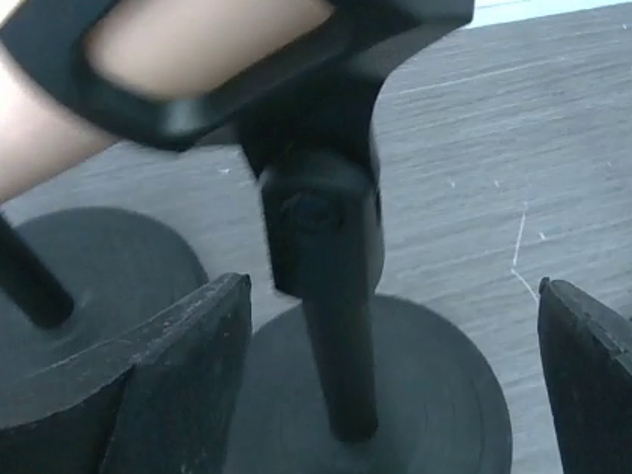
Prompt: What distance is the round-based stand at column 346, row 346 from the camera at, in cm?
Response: 16.3 cm

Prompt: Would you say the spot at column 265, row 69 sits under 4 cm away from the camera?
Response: no

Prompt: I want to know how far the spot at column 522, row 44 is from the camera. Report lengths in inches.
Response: 13.9 in

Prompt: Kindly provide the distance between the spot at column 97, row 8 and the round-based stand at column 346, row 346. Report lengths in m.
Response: 0.107 m

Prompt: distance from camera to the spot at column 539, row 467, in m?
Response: 0.228 m

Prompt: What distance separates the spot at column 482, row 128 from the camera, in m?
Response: 0.321 m

